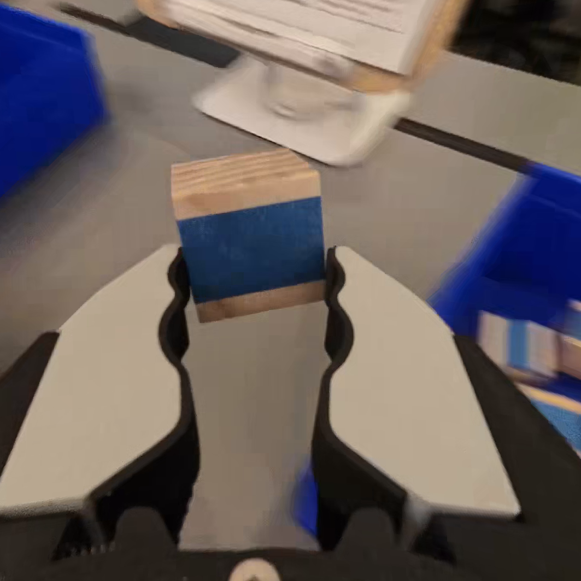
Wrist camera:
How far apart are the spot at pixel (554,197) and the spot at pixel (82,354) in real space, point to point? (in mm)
Around 354 millimetres
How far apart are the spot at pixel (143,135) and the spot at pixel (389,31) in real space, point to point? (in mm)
Around 314 millimetres
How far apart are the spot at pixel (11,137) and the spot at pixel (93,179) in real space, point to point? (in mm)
Around 88 millimetres
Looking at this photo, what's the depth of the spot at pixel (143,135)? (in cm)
Around 52.5 centimetres
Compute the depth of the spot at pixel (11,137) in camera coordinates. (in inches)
Around 17.2 inches
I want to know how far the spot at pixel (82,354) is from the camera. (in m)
Around 0.084 metres
